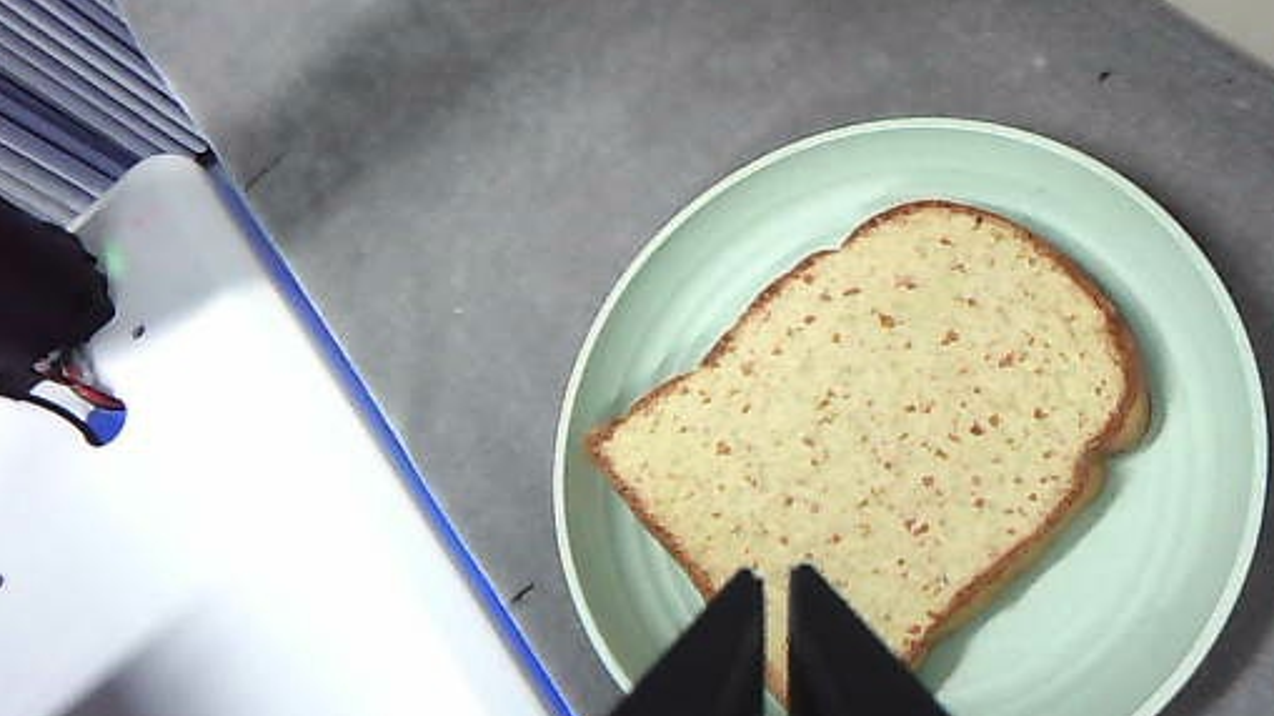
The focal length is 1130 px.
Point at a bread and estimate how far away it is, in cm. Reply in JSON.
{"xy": [909, 409], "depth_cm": 32.1}
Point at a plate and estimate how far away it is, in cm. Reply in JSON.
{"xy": [1077, 657], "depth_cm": 29.9}
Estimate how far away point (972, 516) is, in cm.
30.4
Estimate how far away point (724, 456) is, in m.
0.331
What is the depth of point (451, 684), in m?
0.355
